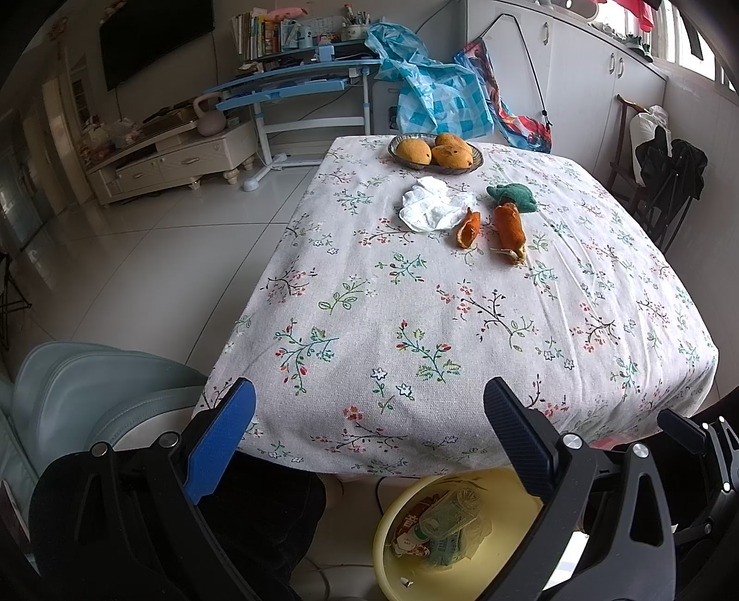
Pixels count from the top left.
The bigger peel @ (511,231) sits 24 centimeters from the camera.
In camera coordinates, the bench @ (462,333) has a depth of 19 centimeters.
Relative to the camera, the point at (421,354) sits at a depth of 18 centimeters.
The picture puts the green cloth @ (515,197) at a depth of 28 centimeters.
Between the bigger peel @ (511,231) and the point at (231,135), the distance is 149 centimeters.
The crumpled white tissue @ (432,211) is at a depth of 28 centimeters.
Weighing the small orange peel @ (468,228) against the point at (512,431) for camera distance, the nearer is the point at (512,431).
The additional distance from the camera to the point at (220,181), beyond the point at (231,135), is 25 centimeters.
